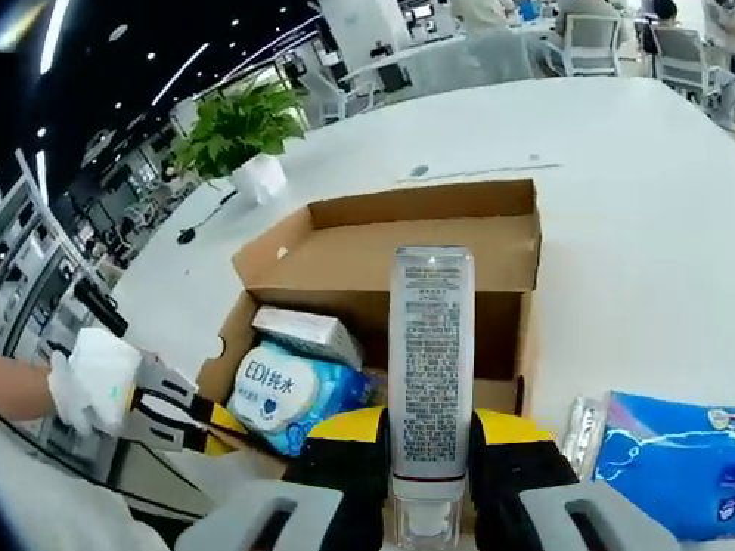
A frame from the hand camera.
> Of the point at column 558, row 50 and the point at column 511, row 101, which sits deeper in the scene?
the point at column 558, row 50
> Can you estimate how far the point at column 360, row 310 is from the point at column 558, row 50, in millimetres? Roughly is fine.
approx. 2507 millimetres
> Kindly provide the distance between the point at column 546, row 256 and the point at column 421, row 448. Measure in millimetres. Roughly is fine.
approx. 290 millimetres
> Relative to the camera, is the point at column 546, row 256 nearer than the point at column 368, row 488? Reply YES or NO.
NO
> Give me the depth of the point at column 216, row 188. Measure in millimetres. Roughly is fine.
approx. 1368 millimetres
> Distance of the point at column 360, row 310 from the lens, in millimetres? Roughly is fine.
approx. 269 millimetres
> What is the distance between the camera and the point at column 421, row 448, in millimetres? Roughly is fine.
approx. 92 millimetres
